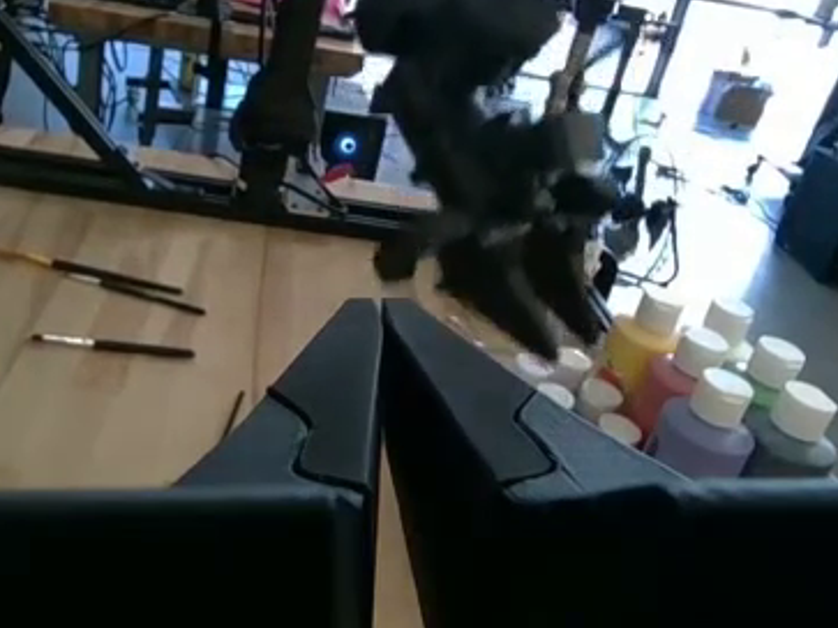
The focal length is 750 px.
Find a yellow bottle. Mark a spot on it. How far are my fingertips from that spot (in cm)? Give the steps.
Where the fingertips would meet: at (393, 337), depth ≈ 10.9 cm
Yellow bottle: at (645, 331), depth ≈ 50.7 cm
Forward = object depth - fingertip depth = 50.7 - 10.9 = 39.8 cm
Right of the fingertips ≈ 20.9 cm
Down from the fingertips ≈ 6.4 cm
Straight-line distance = √(forward² + right² + down²) = √(39.8² + 20.9² + 6.4²) = 45.4 cm
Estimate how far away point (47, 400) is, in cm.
54.6
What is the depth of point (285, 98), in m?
0.80
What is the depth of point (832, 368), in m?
2.58
